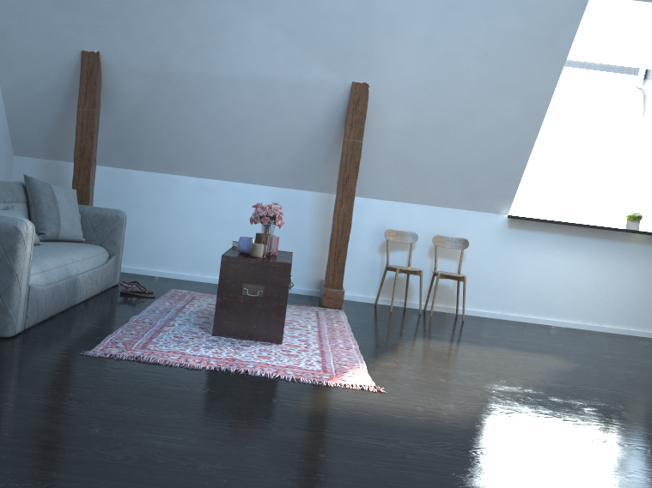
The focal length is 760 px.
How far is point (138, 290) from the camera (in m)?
5.71
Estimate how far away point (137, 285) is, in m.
5.87
